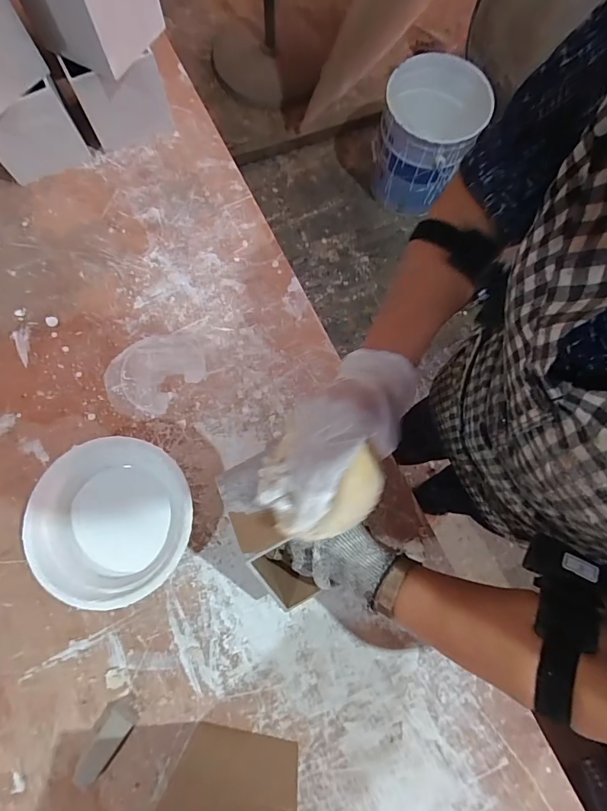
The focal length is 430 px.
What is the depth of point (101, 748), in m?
0.424
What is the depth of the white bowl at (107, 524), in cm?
48.1
